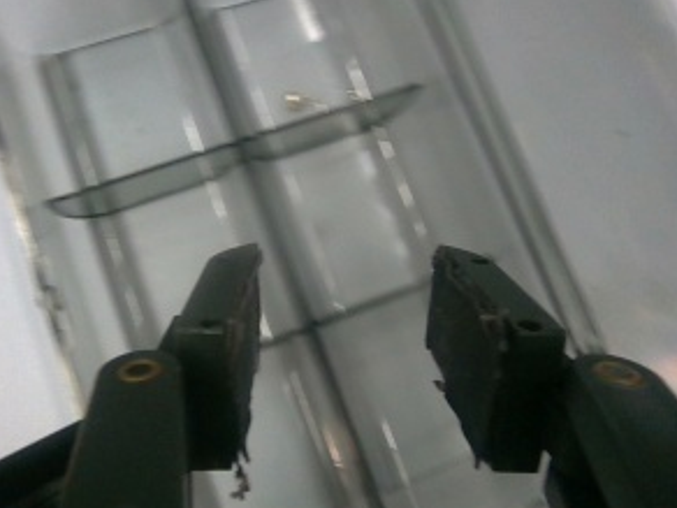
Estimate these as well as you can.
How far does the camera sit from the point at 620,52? Approximately 8.2 in
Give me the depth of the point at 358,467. Approximately 6.4 in
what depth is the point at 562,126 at Approximately 7.8 in
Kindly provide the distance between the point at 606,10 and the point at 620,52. Approximately 0.7 in
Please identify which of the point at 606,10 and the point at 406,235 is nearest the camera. The point at 406,235
